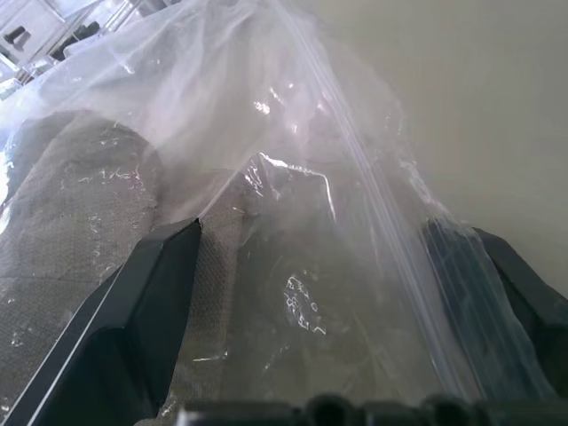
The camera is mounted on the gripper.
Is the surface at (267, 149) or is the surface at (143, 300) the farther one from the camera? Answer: The surface at (267, 149)
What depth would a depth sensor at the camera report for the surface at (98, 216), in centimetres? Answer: Approx. 10.7 centimeters
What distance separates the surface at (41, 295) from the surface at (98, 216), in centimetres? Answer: Approx. 2.8 centimeters
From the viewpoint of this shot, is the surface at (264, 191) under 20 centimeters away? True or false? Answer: True
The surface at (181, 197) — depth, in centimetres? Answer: Approx. 12.1 centimeters
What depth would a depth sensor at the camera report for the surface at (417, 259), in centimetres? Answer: Approx. 8.6 centimeters
